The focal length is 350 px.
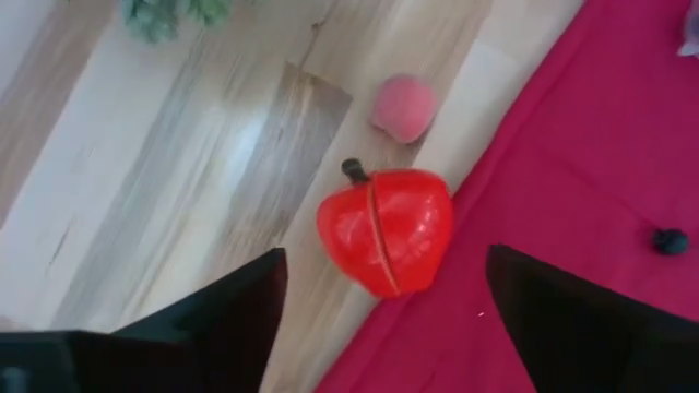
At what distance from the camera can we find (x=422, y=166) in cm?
18.9

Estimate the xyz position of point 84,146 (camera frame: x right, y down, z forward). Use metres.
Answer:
(-0.139, -0.027, 0.181)

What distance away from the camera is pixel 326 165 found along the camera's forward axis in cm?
18.7

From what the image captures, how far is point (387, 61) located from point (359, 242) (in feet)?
0.33

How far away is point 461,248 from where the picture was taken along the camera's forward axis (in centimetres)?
18.7

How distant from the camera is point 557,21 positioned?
0.628 ft

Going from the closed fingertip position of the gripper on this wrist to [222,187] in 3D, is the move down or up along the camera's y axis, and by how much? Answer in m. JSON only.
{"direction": "up", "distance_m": 0.025}

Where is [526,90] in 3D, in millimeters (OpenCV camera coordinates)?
(94, -59, 189)

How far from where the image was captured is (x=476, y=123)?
0.624 feet

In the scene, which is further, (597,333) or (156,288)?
(156,288)

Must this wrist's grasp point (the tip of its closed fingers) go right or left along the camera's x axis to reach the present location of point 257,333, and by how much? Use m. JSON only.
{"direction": "left", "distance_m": 0.033}

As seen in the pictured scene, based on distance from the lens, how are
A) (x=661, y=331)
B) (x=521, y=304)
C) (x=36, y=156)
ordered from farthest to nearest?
1. (x=36, y=156)
2. (x=521, y=304)
3. (x=661, y=331)

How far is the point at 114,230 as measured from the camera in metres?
0.18

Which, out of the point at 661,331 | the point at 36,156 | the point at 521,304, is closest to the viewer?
the point at 661,331

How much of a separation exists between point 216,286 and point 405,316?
12.9cm

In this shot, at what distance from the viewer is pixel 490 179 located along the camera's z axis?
0.19m

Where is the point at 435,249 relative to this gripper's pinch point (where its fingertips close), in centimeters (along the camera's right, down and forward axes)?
(2.5, 0.2, 3.9)

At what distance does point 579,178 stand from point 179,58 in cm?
22.2

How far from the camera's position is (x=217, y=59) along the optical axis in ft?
0.60

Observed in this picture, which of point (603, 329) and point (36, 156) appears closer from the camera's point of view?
point (603, 329)

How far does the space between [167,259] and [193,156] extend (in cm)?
5.5

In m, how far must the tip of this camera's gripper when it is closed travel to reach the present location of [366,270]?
0.04

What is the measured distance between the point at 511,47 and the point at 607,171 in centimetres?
8.6

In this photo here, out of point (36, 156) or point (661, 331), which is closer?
point (661, 331)

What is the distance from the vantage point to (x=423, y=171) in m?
0.15

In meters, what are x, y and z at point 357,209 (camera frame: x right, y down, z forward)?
(0.002, 0.004, 0.144)

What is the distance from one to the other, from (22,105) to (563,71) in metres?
0.28
